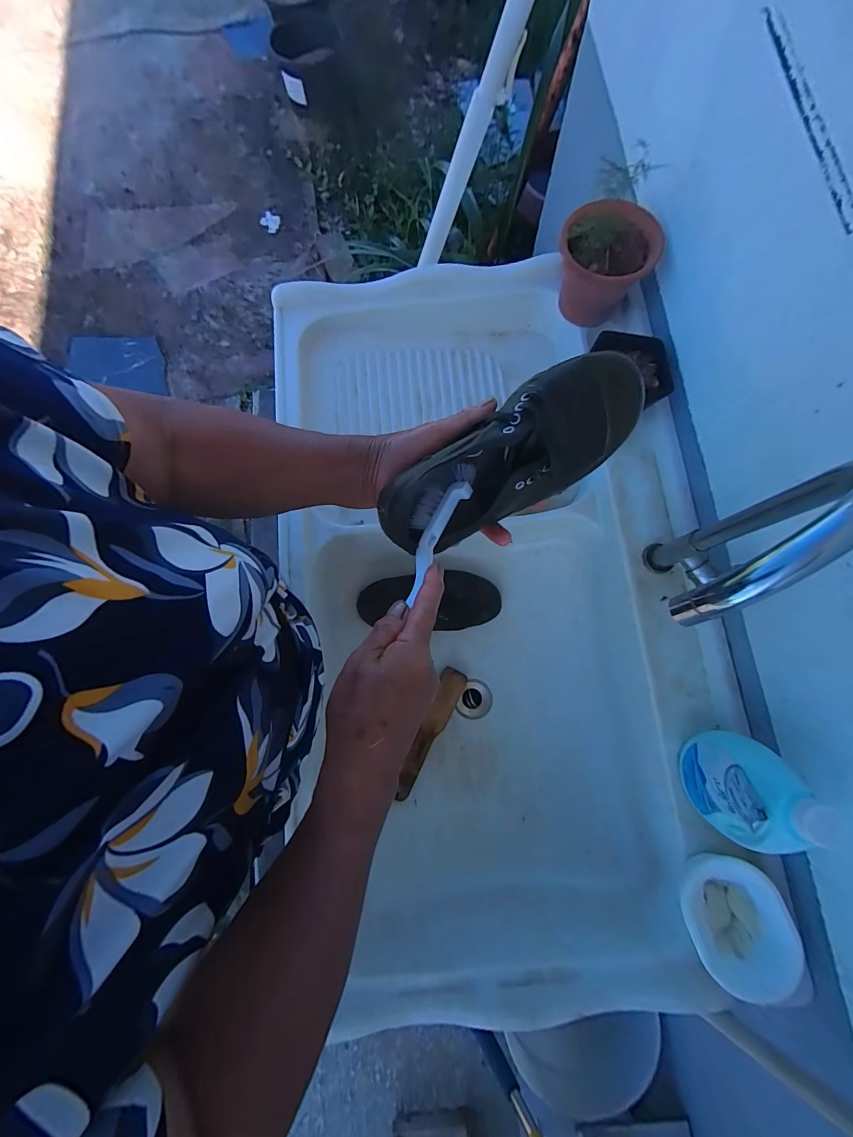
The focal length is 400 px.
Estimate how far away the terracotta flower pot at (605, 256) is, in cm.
57.8
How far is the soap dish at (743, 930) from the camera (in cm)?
43.9
